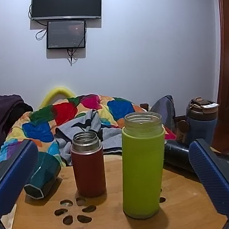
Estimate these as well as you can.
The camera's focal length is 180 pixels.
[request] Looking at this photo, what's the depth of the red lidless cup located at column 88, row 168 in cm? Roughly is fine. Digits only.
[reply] 32
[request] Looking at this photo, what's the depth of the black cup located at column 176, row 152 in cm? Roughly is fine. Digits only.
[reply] 40
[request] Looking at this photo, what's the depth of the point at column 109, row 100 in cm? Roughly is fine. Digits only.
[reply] 117
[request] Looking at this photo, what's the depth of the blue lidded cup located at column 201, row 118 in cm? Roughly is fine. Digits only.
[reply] 39
